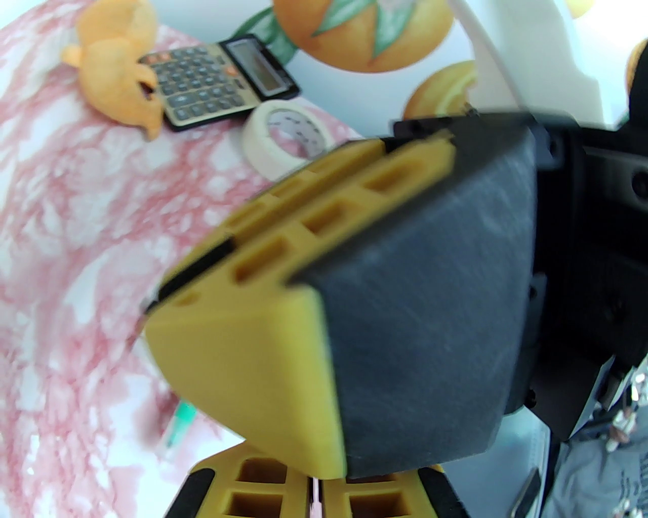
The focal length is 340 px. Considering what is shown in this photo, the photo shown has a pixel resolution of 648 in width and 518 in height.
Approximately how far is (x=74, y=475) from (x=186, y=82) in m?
0.42

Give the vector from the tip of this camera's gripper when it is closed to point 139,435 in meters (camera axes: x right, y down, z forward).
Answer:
(-0.132, 0.091, 0.120)

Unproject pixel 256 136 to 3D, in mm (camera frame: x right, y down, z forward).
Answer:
(-65, -136, 357)

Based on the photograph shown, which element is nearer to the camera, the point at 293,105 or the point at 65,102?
the point at 65,102

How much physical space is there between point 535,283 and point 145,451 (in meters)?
0.28

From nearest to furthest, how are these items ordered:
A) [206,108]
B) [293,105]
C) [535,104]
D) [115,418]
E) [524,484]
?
[535,104]
[115,418]
[206,108]
[293,105]
[524,484]

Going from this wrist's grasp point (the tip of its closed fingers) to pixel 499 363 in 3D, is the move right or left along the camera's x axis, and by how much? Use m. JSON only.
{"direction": "right", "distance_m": 0.034}

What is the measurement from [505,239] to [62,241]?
310mm

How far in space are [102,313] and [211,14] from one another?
0.47 m

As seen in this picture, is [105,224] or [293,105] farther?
[293,105]

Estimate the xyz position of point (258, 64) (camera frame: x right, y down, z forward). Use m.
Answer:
(-0.078, -0.269, 0.407)

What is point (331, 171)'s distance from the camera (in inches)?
2.83

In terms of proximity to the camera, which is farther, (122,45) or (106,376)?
(122,45)

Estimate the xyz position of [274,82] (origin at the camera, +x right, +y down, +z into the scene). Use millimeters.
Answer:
(-54, -236, 406)

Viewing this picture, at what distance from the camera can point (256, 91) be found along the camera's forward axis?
39.4 centimetres

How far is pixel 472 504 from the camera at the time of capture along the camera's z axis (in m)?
0.36

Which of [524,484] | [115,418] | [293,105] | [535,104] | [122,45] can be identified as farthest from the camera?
[524,484]

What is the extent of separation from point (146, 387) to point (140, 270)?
0.10 meters

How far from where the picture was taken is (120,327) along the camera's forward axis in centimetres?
23.9

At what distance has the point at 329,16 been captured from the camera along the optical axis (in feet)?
1.32

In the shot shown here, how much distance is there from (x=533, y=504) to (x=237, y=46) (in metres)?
0.97

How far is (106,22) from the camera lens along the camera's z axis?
0.801 ft

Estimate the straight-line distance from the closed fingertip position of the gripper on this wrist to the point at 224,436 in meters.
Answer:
0.20

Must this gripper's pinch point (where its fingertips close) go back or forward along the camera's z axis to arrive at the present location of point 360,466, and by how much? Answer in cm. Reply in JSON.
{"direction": "back", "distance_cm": 4.5}

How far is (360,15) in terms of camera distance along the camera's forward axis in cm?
39.3

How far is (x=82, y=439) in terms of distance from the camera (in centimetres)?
18.3

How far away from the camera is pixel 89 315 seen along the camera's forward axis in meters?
0.23
